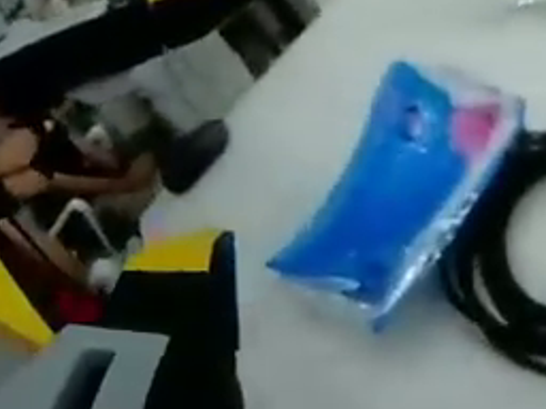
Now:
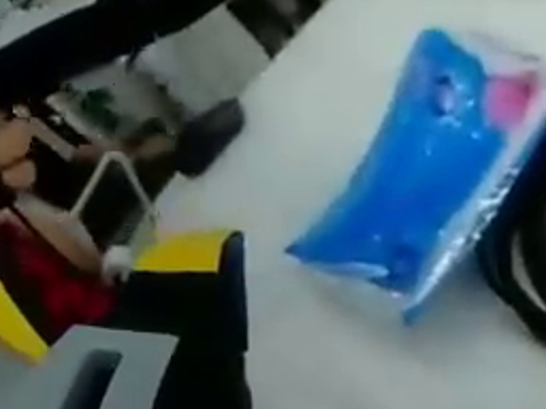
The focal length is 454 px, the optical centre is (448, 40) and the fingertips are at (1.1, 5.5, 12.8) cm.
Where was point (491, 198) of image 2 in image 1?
[453, 219]
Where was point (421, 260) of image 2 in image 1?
[388, 275]
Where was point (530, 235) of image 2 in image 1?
[488, 254]
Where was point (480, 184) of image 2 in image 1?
[444, 206]
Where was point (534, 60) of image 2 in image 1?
[495, 92]
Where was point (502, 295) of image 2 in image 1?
[462, 309]
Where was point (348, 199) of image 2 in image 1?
[324, 216]
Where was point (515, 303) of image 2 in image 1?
[475, 316]
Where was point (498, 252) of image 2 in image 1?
[459, 270]
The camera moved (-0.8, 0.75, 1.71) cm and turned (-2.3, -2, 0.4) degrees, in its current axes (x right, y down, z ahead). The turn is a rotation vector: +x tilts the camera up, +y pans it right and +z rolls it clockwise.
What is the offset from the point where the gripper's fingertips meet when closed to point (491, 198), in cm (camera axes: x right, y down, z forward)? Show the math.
Match in image 1: (453, 219)
Lens distortion: too large to triangulate
Estimated depth ~ 16.4 cm
Right of the camera ~ 1.6 cm
Down from the camera ~ 6.0 cm
From the fingertips = (right, down, depth) - fingertips = (1.6, 6.0, 16.4) - (1.1, 5.5, 12.8) = (0.5, 0.5, 3.6) cm
Would closing now pinch that exact spot? no
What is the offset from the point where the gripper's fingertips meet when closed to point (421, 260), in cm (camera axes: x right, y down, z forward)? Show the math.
Match in image 1: (388, 275)
Lens distortion: too large to triangulate
Estimated depth ~ 15.5 cm
Right of the camera ~ -1.0 cm
Down from the camera ~ 8.2 cm
From the fingertips = (right, down, depth) - fingertips = (-1.0, 8.2, 15.5) - (1.1, 5.5, 12.8) = (-2.1, 2.7, 2.7) cm
Would closing now pinch that exact spot? no
